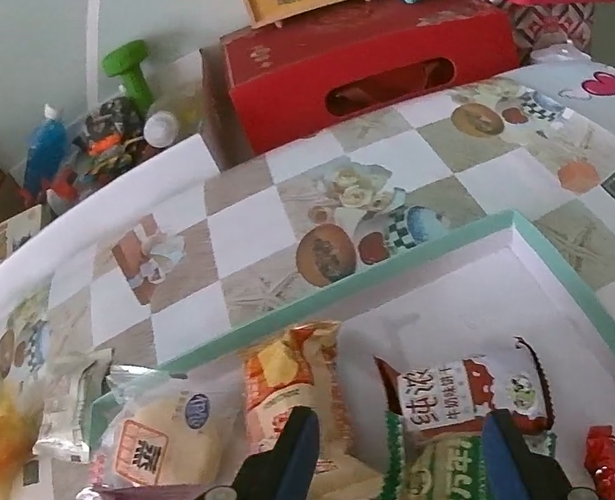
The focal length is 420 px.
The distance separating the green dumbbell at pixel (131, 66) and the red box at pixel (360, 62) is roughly 34.6 centimetres.
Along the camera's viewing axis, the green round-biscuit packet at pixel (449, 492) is 12.4 centimetres out.
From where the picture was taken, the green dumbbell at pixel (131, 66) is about 54.6 centimetres away.
